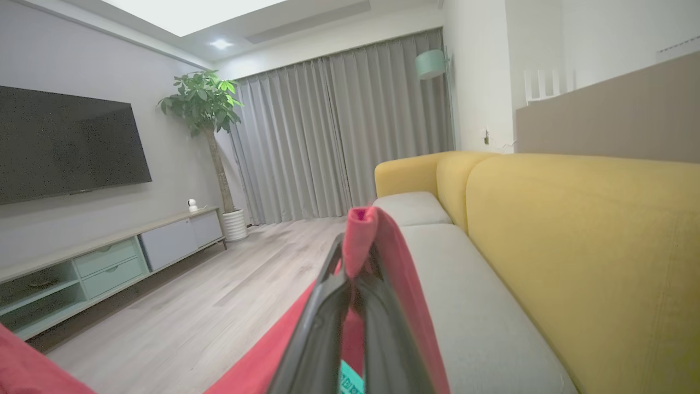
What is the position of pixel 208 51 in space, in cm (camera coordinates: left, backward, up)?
(183.7, -340.8, 216.2)

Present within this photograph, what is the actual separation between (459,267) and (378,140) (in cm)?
286.3

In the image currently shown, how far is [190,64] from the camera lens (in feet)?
10.882

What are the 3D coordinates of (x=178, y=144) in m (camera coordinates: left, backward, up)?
(1.913, -2.962, 0.829)

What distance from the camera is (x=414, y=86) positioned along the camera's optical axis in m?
3.293

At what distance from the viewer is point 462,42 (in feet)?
7.653

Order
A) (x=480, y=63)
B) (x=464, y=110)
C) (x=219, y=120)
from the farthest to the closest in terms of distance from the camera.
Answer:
(x=219, y=120), (x=464, y=110), (x=480, y=63)

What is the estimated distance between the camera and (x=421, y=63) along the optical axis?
2767 millimetres

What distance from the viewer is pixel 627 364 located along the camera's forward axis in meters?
0.388

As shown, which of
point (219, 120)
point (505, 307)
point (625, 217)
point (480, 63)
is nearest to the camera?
point (625, 217)

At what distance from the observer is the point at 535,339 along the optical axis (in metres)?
0.563

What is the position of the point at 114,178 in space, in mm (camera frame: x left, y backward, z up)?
(1942, -2155, 328)

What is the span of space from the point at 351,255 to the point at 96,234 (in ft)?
9.100

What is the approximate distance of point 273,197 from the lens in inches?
157.51

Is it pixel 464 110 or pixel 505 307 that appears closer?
pixel 505 307

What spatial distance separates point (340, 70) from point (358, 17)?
2.063 feet

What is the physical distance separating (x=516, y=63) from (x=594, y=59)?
0.352 meters

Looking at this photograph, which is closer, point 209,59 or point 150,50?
point 150,50

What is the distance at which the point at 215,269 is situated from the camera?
8.040ft

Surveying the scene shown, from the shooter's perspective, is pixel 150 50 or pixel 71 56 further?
pixel 150 50

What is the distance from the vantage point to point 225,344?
4.316 ft

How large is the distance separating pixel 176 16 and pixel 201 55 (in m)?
0.977

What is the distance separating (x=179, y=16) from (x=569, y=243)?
11.840 feet
